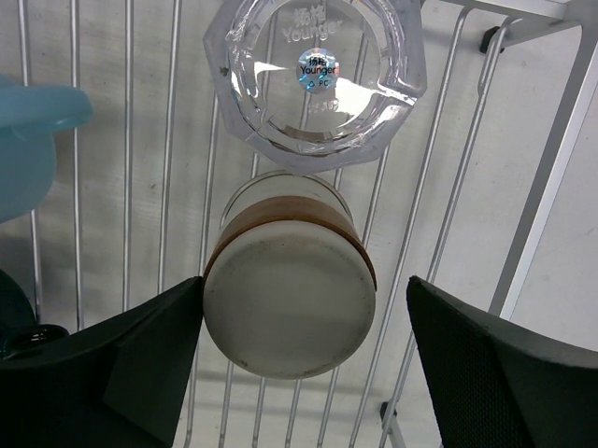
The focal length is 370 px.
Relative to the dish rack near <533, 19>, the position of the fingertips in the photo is lower.
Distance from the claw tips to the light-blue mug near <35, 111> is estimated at 12.2 centimetres.
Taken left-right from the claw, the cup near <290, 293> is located 0.4 centimetres left.
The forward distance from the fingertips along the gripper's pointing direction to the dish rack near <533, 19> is 10.6 centimetres.
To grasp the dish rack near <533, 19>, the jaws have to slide right.
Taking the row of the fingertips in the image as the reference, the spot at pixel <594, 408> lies below it.
